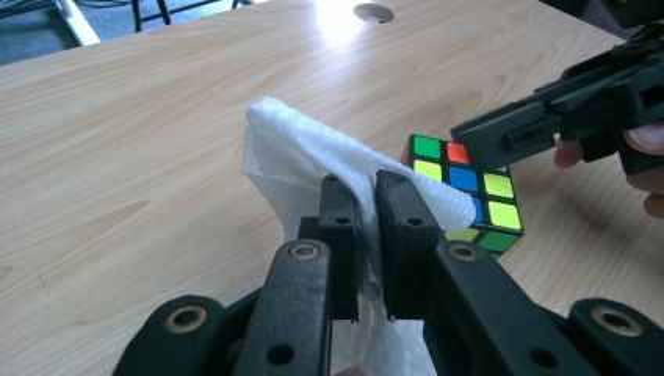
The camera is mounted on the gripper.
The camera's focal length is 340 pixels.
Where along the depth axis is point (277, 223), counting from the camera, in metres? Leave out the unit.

0.213

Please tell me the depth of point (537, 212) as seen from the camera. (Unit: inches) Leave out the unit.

9.5

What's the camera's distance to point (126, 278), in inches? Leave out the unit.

7.2

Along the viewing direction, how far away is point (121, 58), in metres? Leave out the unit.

0.299

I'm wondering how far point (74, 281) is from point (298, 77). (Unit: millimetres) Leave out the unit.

226

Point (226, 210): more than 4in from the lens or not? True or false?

True.

